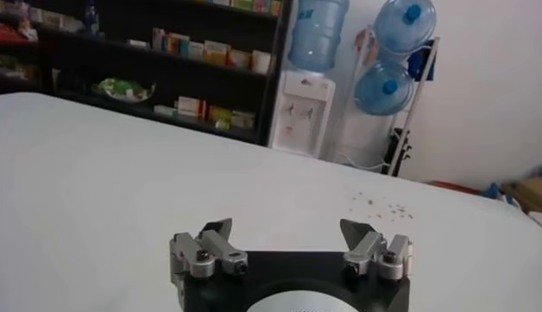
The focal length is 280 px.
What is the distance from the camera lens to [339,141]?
1729 millimetres

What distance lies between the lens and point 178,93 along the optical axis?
2.01 meters

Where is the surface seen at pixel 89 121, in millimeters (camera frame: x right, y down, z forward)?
(-402, -76, 626)

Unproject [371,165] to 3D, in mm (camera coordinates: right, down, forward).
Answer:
(704, 67, 1967)

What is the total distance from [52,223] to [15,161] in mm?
186

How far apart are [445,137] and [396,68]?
72.9 centimetres

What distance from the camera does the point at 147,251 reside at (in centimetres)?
31.1

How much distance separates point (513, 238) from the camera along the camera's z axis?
475 mm

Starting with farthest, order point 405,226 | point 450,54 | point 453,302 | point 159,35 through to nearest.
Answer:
point 159,35, point 450,54, point 405,226, point 453,302

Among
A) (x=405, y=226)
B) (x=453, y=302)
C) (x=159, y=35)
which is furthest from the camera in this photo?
(x=159, y=35)

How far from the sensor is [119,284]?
26.6 cm

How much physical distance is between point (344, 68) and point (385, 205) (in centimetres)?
144.6

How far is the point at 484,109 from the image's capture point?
1.76 m

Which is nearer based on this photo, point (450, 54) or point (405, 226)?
point (405, 226)

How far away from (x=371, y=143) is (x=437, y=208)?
1.48 meters

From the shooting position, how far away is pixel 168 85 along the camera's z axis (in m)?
2.00

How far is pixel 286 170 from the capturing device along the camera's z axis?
56.6 cm

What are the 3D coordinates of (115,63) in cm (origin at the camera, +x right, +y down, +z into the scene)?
(-110.4, -65.4, 200.4)

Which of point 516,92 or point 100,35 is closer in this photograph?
point 516,92

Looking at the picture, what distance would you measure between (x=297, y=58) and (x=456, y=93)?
3.450 ft

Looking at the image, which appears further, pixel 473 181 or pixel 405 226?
pixel 473 181

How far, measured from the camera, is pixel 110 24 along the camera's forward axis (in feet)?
6.34

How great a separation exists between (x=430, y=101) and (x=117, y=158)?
1.87m
